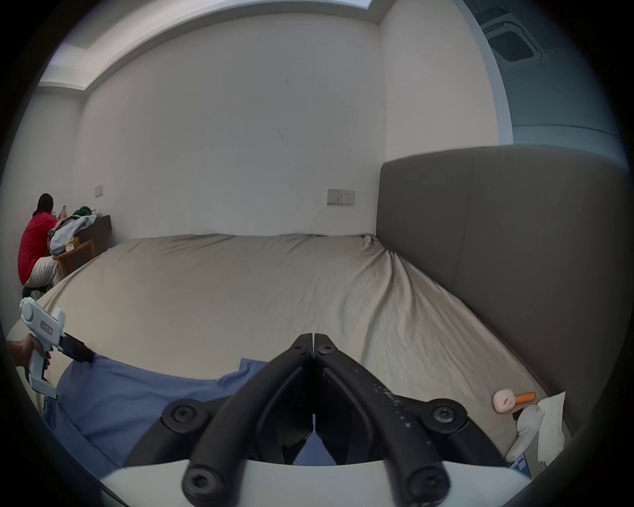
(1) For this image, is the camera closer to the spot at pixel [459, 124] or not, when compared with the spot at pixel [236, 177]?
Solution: yes
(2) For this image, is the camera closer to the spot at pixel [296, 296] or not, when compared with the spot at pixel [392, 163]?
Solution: yes
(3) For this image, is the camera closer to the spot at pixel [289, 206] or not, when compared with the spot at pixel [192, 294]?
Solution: no
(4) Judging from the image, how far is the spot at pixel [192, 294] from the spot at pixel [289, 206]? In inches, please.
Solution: 31.4 inches
